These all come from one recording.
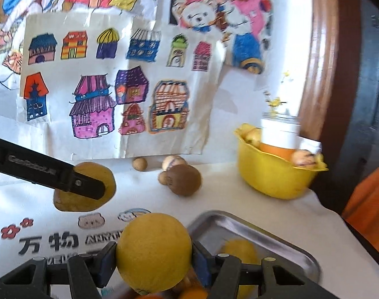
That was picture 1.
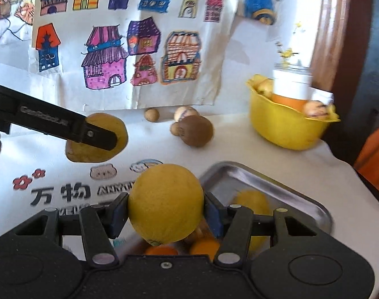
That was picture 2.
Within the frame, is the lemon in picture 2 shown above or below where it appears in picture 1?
above
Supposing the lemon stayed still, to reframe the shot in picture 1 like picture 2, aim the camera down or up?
down
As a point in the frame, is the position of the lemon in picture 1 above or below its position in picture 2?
below
